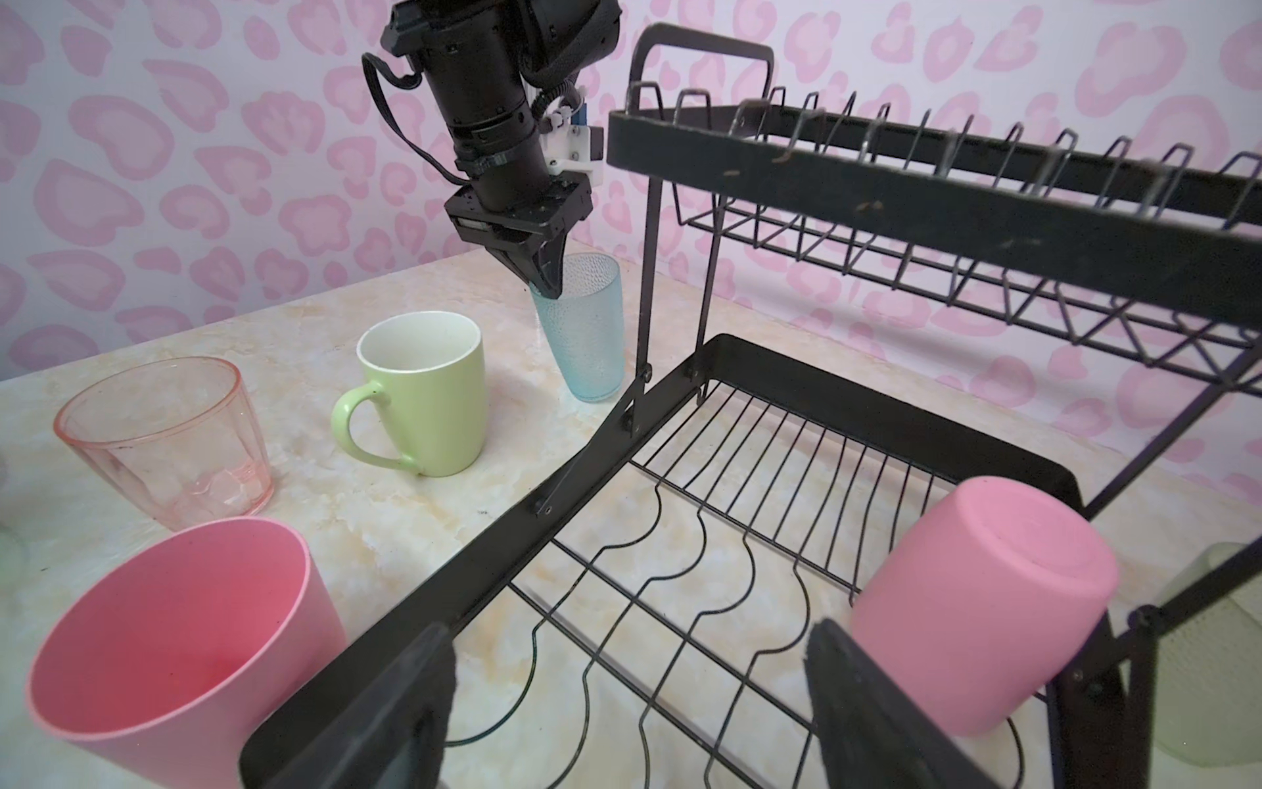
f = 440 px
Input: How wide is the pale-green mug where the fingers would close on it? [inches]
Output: about 3.3 inches
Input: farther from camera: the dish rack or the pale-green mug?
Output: the pale-green mug
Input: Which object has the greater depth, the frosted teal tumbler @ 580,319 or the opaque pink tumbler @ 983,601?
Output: the frosted teal tumbler
